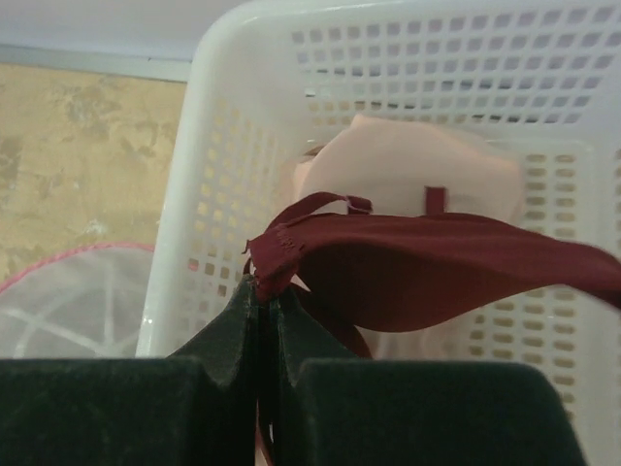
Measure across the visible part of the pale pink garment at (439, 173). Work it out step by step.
Actual size ~ 12.1 cm
Edge pixels: (315, 157), (523, 184)
Apparent size = sqrt((523 - 315)**2 + (184 - 157)**2) = 210 px
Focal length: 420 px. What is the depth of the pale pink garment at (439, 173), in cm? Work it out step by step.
Distance = focal length * actual size / apparent size = 420 * 12.1 / 210 = 24.2 cm
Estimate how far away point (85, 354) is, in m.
0.220
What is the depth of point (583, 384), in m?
0.233
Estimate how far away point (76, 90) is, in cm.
39.8
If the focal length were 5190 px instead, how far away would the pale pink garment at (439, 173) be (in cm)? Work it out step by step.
Distance = focal length * actual size / apparent size = 5190 * 12.1 / 210 = 299.0 cm
